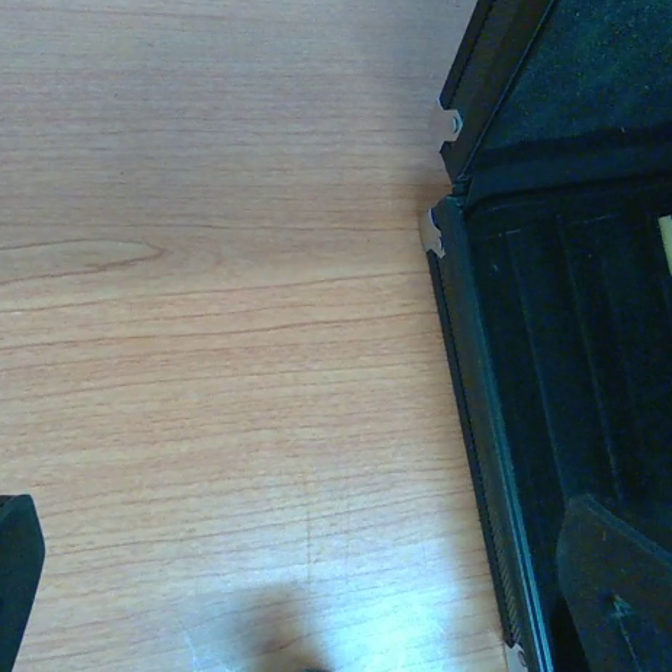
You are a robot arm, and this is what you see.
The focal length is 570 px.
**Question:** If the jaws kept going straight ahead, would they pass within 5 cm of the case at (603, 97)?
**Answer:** No

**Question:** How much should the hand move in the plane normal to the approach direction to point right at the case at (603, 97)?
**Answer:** To line the gripper up with the case at (603, 97) in its own frame, it should move 10.7 cm right and 6.1 cm up.

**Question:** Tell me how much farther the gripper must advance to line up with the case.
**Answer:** Moving straight along its axis, the tool tip reaches the level of the case after 14.3 cm.

